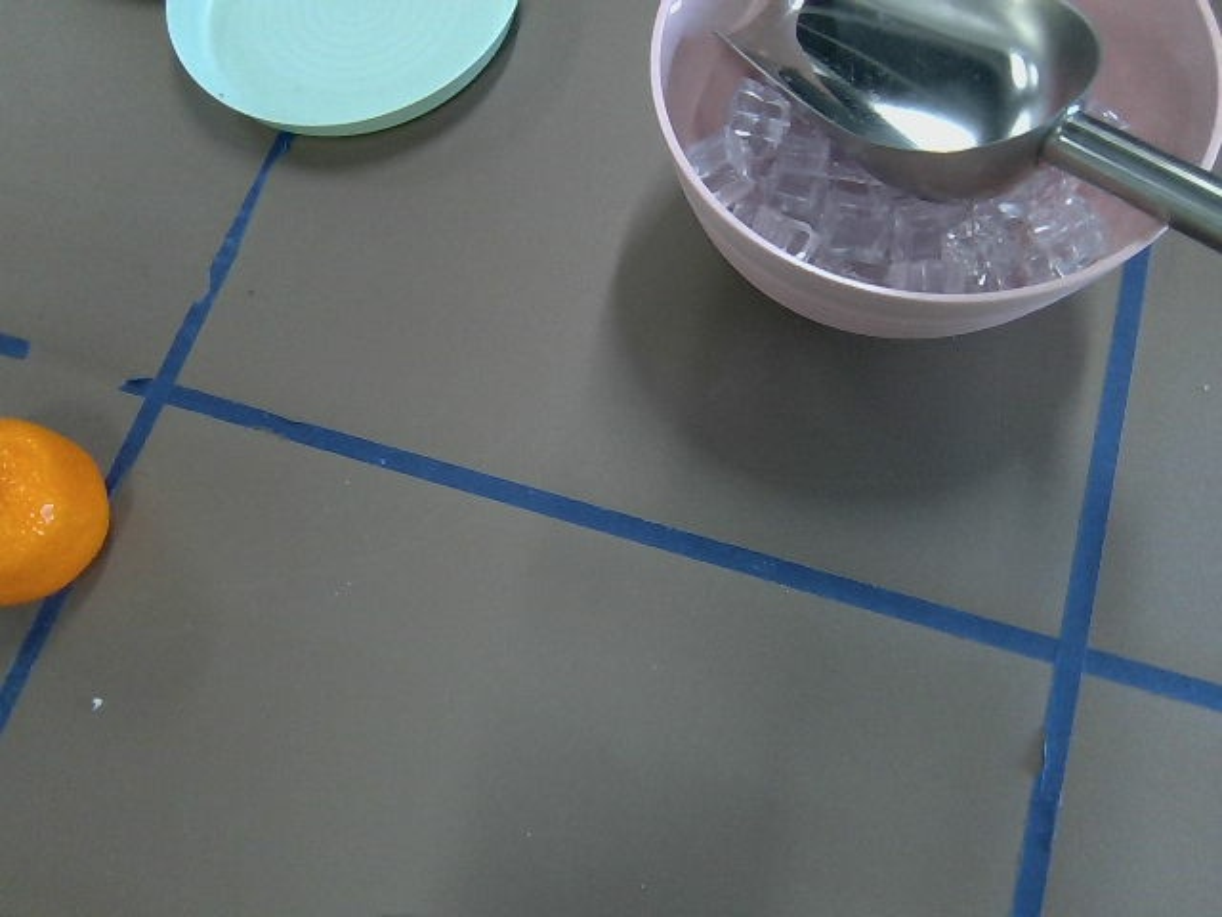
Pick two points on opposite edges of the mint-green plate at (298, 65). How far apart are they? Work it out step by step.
Actual size ~ 15.0 cm
Opposite edges: (186, 67), (482, 67)
Size in pixels = 482 - 186 = 296 px
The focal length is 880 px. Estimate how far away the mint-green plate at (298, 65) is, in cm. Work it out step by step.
Depth = focal length * actual size / size in pixels = 880 * 15.0 / 296 = 44.6 cm
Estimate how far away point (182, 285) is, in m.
0.42
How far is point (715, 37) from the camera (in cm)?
36.5
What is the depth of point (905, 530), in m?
0.36
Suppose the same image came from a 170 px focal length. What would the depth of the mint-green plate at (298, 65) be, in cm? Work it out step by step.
Depth = focal length * actual size / size in pixels = 170 * 15.0 / 296 = 8.6 cm
